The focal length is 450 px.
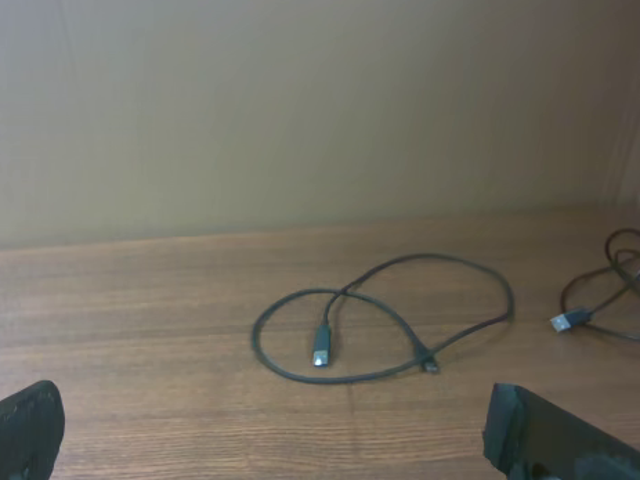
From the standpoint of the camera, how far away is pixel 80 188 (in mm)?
588

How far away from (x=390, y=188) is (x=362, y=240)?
0.321 feet

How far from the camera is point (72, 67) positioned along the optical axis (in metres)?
0.522

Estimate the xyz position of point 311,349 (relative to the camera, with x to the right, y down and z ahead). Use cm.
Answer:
(-0.8, 9.6, 39.7)

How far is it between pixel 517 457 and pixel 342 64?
538mm

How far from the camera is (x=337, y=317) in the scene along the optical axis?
1.441 feet

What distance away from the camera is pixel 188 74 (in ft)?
1.778

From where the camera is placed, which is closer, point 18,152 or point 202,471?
point 202,471

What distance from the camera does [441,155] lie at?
0.628m

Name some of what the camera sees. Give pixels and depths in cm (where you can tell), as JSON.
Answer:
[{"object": "looped cable", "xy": [320, 346]}, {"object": "plain beige wall", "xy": [259, 116], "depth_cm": 57.6}]

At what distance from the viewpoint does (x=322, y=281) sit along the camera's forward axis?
1.637 feet

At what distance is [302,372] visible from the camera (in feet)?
1.212

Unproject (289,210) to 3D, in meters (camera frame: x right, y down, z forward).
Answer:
(-0.044, -0.041, 0.639)

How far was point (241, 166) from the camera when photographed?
602 mm

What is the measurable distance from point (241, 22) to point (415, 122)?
254mm

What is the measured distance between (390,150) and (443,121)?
0.077m

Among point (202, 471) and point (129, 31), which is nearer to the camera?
point (202, 471)

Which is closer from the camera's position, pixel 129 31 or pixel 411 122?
pixel 129 31
